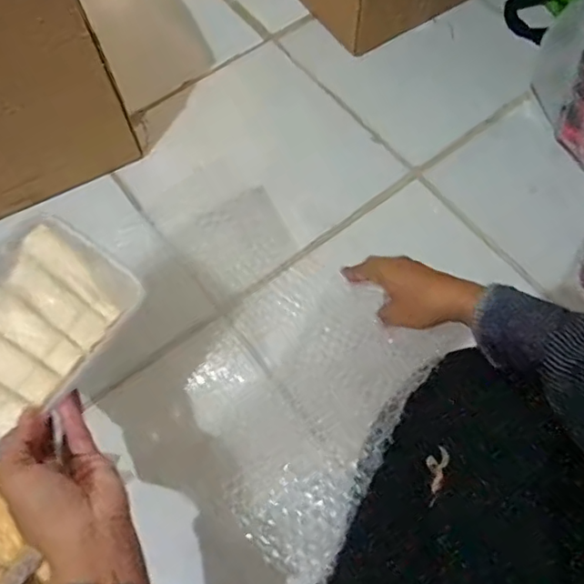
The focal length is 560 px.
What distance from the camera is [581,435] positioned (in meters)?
0.421

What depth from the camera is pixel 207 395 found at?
62.0 cm

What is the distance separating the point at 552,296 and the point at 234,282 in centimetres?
37.2

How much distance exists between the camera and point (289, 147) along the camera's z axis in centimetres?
80.8

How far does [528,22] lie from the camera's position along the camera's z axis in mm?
821

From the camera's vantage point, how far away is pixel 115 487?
403mm

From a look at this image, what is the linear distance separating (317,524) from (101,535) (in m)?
0.188

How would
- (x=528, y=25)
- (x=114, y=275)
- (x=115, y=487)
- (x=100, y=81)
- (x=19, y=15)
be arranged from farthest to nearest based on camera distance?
(x=528, y=25)
(x=100, y=81)
(x=19, y=15)
(x=114, y=275)
(x=115, y=487)

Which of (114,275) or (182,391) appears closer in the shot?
(114,275)

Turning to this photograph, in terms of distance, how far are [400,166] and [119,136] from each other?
1.187 ft

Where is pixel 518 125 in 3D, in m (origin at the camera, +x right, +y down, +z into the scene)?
(0.305, -0.224, 0.739)

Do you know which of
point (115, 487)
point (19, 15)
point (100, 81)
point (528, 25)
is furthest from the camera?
point (528, 25)

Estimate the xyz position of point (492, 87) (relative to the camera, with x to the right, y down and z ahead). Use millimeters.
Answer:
(306, -312, 836)

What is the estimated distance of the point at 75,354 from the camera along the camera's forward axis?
0.438 m

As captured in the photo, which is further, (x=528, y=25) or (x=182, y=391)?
(x=528, y=25)

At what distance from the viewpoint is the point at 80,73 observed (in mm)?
603

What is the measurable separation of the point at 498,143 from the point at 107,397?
58.0 centimetres

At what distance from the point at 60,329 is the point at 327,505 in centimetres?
26.0

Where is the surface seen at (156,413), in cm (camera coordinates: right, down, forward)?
(-14.5, 12.9, 61.8)

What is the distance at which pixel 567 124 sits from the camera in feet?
2.237

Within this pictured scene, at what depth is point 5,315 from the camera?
439 millimetres

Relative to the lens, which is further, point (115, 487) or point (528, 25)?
point (528, 25)

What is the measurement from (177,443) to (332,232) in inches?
12.00
